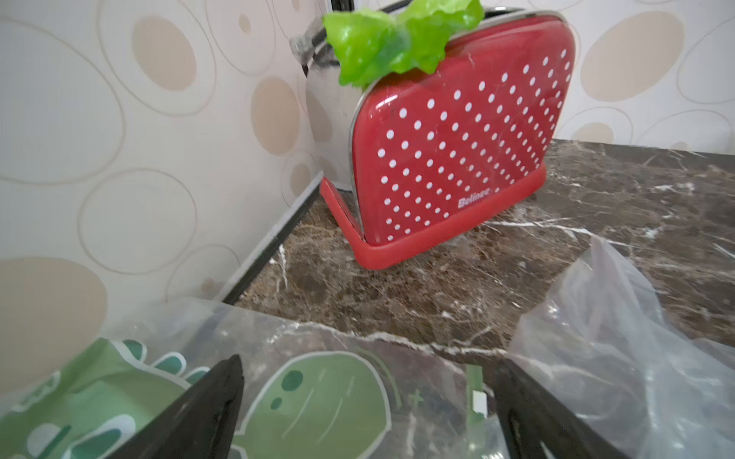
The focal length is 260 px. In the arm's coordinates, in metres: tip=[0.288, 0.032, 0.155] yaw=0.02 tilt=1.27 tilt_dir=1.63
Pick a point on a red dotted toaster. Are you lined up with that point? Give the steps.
Red dotted toaster: pixel (435, 145)
Going straight down, the gripper lands at: (387, 444)
Gap right in the image ~ 0.059 m
Gap up in the image ~ 0.173 m
Image right, in the arm's axes = (cos(yaw), sin(yaw)) = (cos(0.02), sin(0.02)) = (1.000, 0.020)
Image up, in the arm's axes = (-sin(yaw), cos(yaw)) = (-0.020, 1.000)
Move = gap right * image right + gap up * image up = 0.059 * (1.000, 0.020) + 0.173 * (-0.020, 1.000) = (0.056, 0.174) m
New position = tip + move = (0.288, 0.032) + (0.056, 0.174) = (0.344, 0.206) m
Length of the move = sqrt(0.056**2 + 0.174**2) = 0.183 m
Lined up (within 0.02 m)? 0.183 >= 0.02, so no
